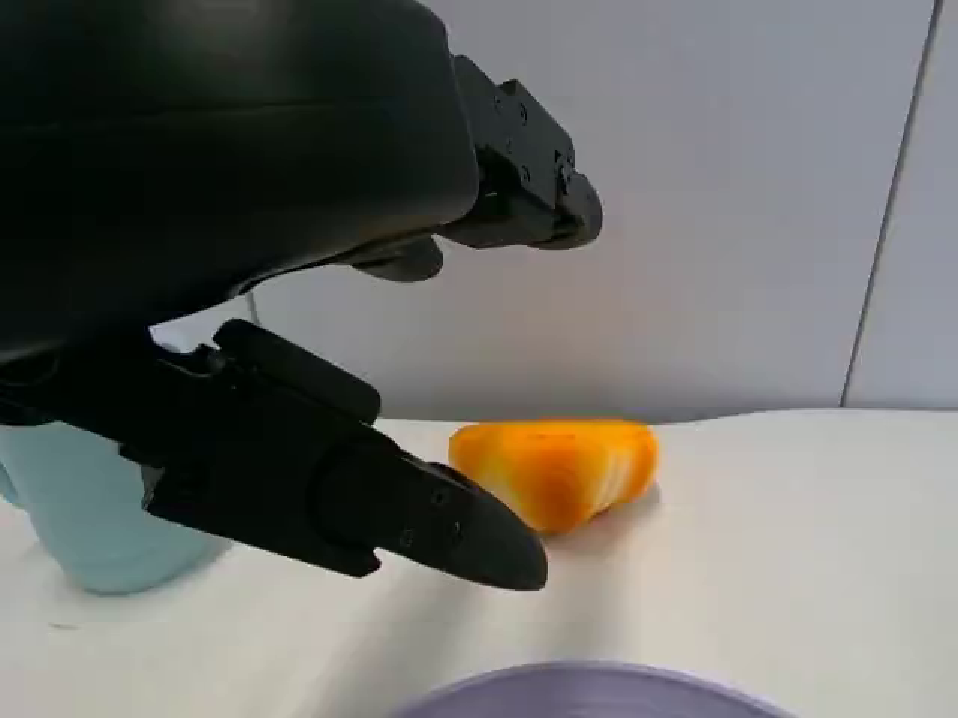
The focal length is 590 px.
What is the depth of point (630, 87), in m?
0.331
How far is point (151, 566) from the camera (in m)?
0.262
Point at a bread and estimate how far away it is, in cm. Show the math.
Position in the image: (557, 471)
Edge pixels: (553, 421), (553, 531)
Span in the image = 531 - 421 = 110 px
Real span: about 5.0 cm
Depth = focal length * real span / span in the image = 590 * 5.0 / 110 = 26.8 cm
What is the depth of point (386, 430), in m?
0.398
